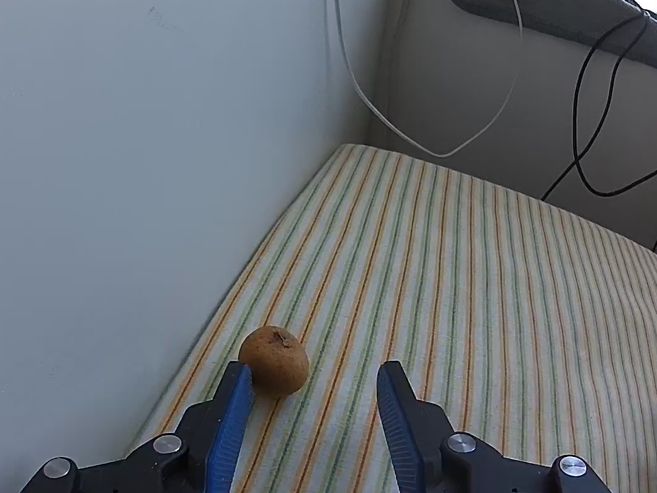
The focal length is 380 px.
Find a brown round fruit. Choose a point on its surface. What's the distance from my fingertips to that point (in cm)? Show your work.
Where the fingertips would meet: at (313, 370), depth ≈ 13.1 cm
Brown round fruit: at (274, 361), depth ≈ 12.9 cm
Ahead = object depth - fingertip depth = 12.9 - 13.1 = -0.2 cm
Right of the fingertips ≈ -1.3 cm
Down from the fingertips ≈ -0.4 cm
Distance = sqrt(ahead^2 + right^2 + down^2) = sqrt((-0.2)^2 + (-1.3)^2 + (-0.4)^2) = 1.4 cm
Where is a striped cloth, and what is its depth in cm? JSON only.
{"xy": [478, 295], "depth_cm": 18.2}
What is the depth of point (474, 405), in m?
0.141
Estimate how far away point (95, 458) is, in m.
0.095
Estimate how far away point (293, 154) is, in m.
0.195
